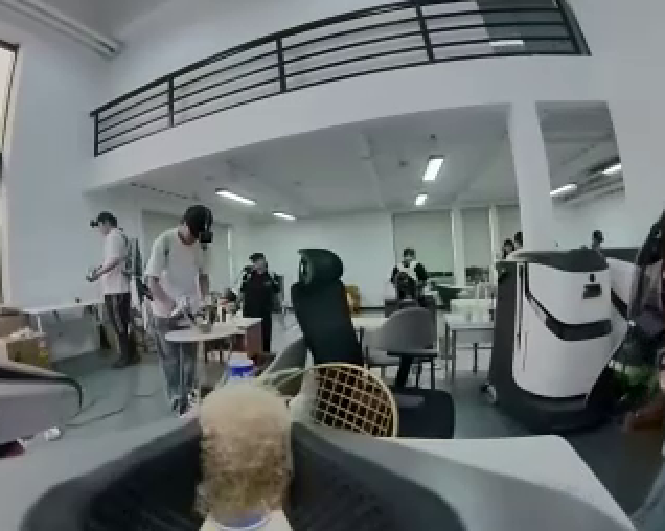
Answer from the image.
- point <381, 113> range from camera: 283cm.
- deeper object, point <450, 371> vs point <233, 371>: Point <450, 371>.
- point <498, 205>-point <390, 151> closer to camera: Point <390, 151>.
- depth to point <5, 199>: 245cm.
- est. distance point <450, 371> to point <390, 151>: 289cm.
